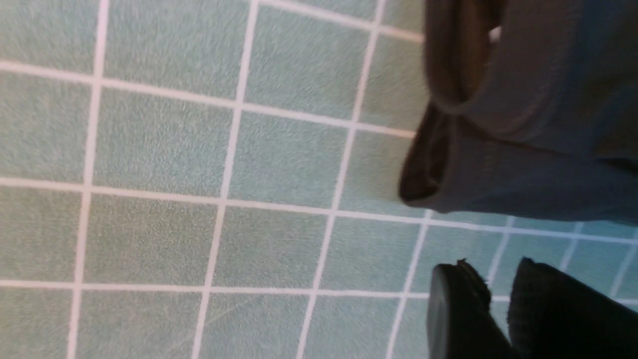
How far would I have to move to get from pixel (x=596, y=235) to pixel (x=155, y=150) in a straight line in centimetres?
=> 24.4
How far are pixel (x=469, y=235) and pixel (x=256, y=226) from each other in centimetres?
=> 11.1
Please compare pixel (x=618, y=237) and pixel (x=469, y=235) and say which is nearer to the camera.
=> pixel (x=469, y=235)
How far does the camera sit from pixel (x=256, y=226) in centimetres?
=> 19.2
